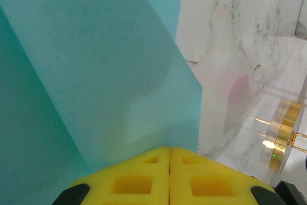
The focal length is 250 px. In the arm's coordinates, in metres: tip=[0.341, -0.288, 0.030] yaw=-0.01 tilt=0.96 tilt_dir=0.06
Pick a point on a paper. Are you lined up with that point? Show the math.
Paper: at (81, 60)
Where the gripper would land if it went straight down: (134, 141)
Error right in the image ≈ -0.024 m
Error up in the image ≈ 0.047 m
Image right, in the arm's axes = (cos(yaw), sin(yaw)) = (cos(-0.01), sin(-0.01)) = (1.000, -0.010)
Image up, in the arm's axes = (-sin(yaw), cos(yaw)) = (0.010, 1.000)
Move = error right * image right + error up * image up = -0.024 * (1.000, -0.010) + 0.047 * (0.010, 1.000) = (-0.024, 0.047) m
Goal = tip + move = (0.341, -0.288) + (-0.024, 0.047) = (0.317, -0.241) m
Distance to move = sqrt((-0.024)^2 + 0.047^2) = 0.053 m
Lined up (within 0.02 m)? 0.053 >= 0.02, so no
